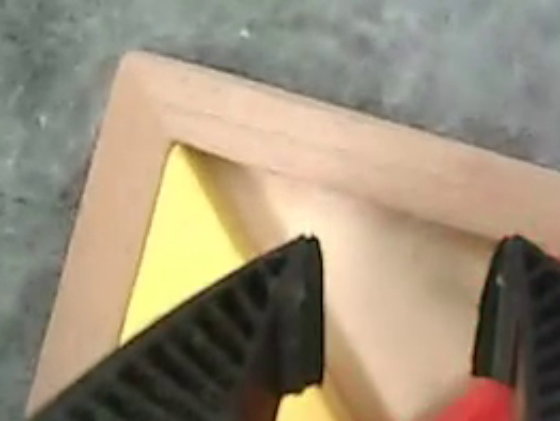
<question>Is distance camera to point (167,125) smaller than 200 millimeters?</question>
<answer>Yep</answer>
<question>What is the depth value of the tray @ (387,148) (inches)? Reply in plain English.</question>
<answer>The estimated depth of the tray @ (387,148) from the camera is 5.2 inches.</answer>
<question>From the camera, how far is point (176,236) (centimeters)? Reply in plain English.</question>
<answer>Point (176,236) lies at roughly 13.3 centimeters from the camera.</answer>
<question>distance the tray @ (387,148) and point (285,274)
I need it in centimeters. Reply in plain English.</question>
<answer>The direct distance between the tray @ (387,148) and point (285,274) works out to 2.4 centimeters.</answer>
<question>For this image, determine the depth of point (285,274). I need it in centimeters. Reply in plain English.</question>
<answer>The depth of point (285,274) is 11.9 centimeters.</answer>
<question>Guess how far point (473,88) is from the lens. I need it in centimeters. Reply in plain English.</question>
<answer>The estimated depth of point (473,88) from the camera is 13.1 centimeters.</answer>
